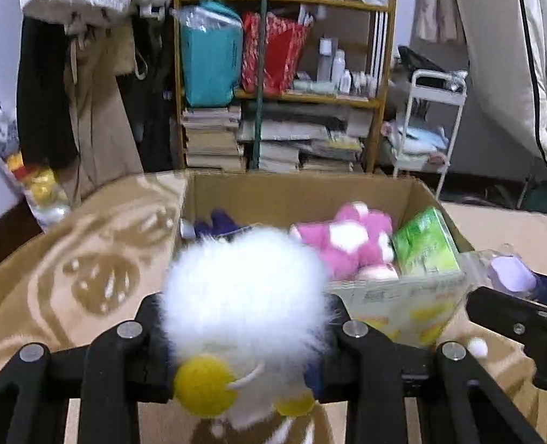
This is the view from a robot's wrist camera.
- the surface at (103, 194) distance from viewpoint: 0.517 meters
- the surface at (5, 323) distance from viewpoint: 0.270 meters
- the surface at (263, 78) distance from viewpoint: 0.979 meters
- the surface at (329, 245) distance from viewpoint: 0.305 meters
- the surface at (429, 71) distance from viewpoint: 0.808 meters
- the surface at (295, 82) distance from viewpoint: 1.057 meters
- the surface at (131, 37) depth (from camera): 0.875 meters
